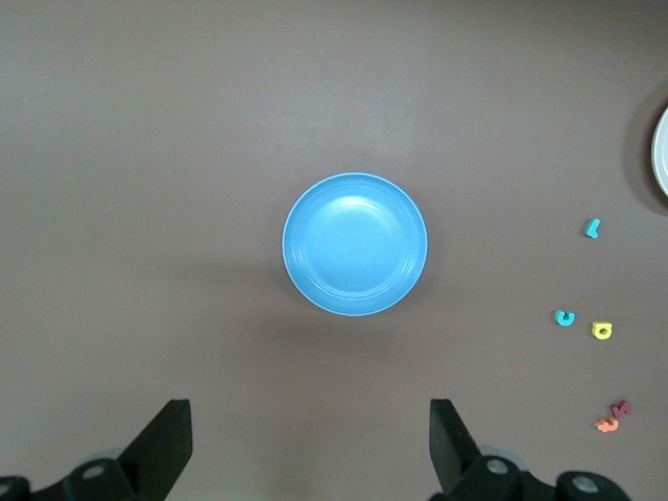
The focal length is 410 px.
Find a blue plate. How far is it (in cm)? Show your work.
Position in the image: (355, 243)
Opposite edges: (282, 244), (427, 244)
Span in pixels = 427 - 282 = 145 px
Real span ≈ 19.8 cm
Distance = focal length · real span / span in pixels = 410 · 19.8 / 145 = 56.0 cm
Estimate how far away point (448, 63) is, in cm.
53.6
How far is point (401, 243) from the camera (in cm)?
56.7
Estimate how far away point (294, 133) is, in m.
0.551
